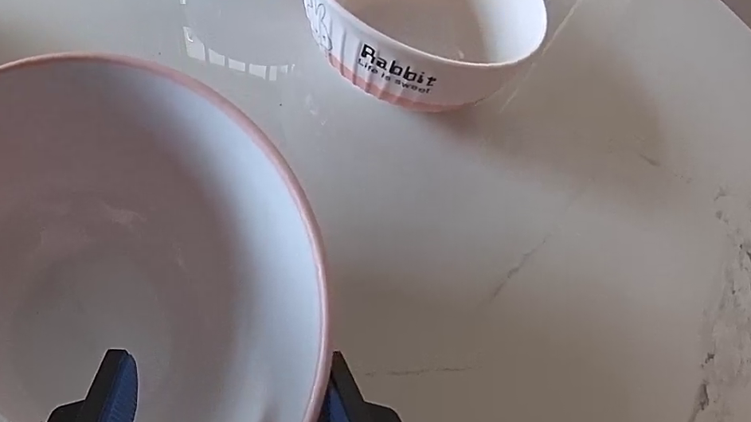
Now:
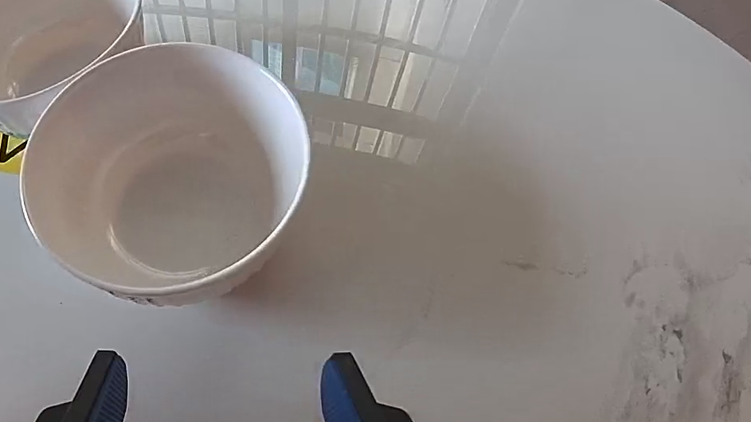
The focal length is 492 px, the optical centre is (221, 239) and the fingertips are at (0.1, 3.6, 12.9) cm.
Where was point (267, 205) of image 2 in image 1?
[477, 53]
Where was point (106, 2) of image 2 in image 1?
out of view
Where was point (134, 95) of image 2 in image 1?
out of view
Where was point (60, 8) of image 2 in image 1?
out of view
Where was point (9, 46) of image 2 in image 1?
out of view
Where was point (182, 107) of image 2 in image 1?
out of view
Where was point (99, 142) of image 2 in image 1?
out of view
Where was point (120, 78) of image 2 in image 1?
out of view
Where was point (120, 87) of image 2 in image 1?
out of view
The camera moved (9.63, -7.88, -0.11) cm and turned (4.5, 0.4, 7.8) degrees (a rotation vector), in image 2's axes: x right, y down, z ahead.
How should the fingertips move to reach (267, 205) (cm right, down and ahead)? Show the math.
In image 1: (477, 53)
Lens distortion: too large to triangulate
Depth by eye ~ 23.8 cm
Right of the camera = (x - centre x) * depth / focal length = (267 - 221) * 23.8 / 492 = 2.2 cm
Down from the camera = (y - centre y) * depth / focal length = (205 - 239) * 23.8 / 492 = -1.6 cm
Offset = (right, down, depth) - fingertips = (2.2, -1.6, 23.8) - (0.1, 3.6, 12.9) = (2.1, -5.2, 10.9) cm
Would closing now pinch that exact spot? no
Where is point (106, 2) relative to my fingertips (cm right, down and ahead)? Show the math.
In image 1: out of view, so can't triangulate
Depth by eye ~ 26.0 cm
Right of the camera ~ -6.8 cm
Down from the camera ~ -13.9 cm
Offset = (right, down, depth) - fingertips = (-6.8, -13.9, 26.0) - (0.1, 3.6, 12.9) = (-6.9, -17.5, 13.1) cm
Would closing now pinch that exact spot? no
